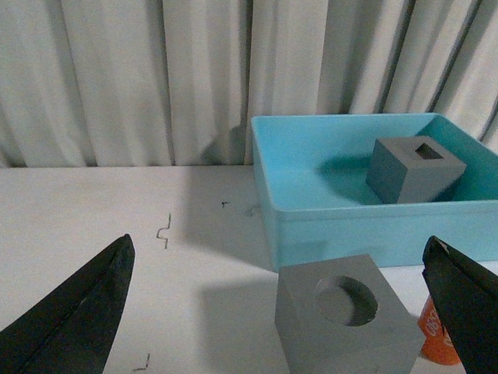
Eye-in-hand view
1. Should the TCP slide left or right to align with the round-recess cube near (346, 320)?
right
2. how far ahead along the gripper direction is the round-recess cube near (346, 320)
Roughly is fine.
4 in
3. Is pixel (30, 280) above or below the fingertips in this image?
below
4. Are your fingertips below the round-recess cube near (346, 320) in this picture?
no
